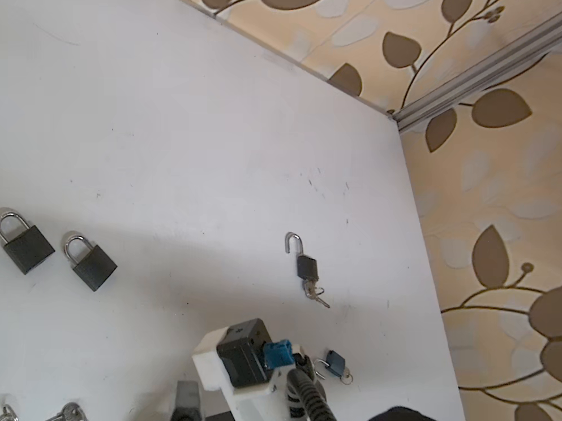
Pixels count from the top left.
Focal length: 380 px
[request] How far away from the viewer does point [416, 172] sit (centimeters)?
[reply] 95.5
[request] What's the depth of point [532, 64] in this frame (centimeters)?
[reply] 85.3
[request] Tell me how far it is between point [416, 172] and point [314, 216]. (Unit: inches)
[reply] 17.0
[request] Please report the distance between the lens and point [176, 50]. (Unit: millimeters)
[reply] 512
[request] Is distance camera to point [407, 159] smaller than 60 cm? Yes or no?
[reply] No.
